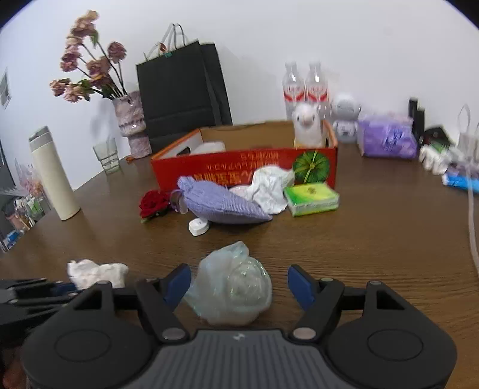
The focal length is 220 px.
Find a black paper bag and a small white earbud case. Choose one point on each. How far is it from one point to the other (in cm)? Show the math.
Black paper bag: at (179, 95), depth ≈ 53.9 cm
Small white earbud case: at (198, 226), depth ≈ 28.3 cm
Difference in the image plane ≈ 36.5 cm
Depth difference = 53.9 - 28.3 = 25.6 cm
Total distance = sqrt(difference in the image plane^2 + depth difference^2) = sqrt(36.5^2 + 25.6^2) = 44.6 cm
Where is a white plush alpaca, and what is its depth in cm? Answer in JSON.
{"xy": [308, 124], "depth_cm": 34.4}
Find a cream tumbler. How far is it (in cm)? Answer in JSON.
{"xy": [55, 176], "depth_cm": 36.2}
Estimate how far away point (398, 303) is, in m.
0.065
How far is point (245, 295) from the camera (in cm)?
12.7
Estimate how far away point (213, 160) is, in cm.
34.4
